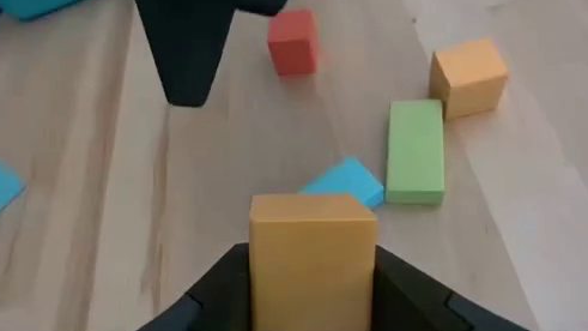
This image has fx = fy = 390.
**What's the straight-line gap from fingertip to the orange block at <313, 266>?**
2.0 cm

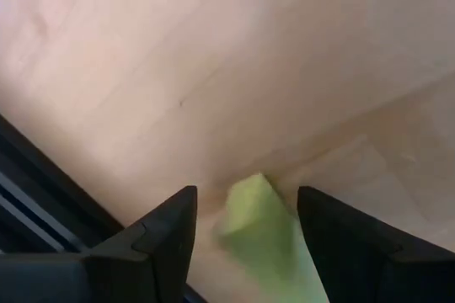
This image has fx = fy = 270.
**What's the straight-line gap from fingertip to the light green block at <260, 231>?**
1.8 cm

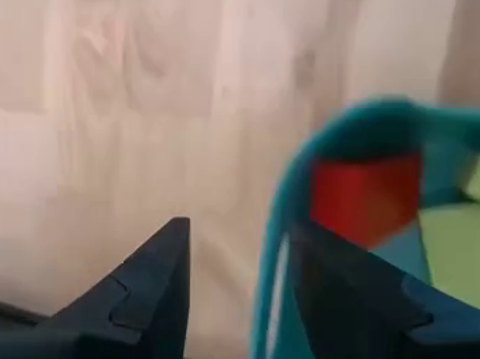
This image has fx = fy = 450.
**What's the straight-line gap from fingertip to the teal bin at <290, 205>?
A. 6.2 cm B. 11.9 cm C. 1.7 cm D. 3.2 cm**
D

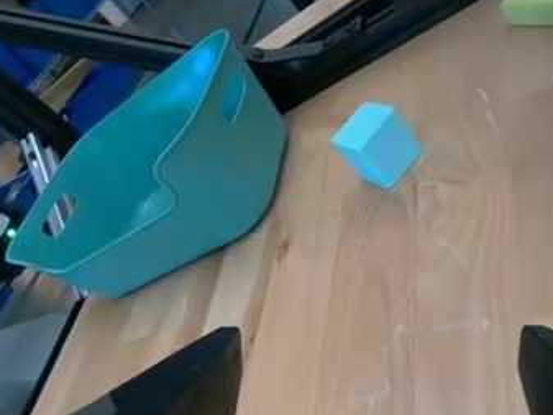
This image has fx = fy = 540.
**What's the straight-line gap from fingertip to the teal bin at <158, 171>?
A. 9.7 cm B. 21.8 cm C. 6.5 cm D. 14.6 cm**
B

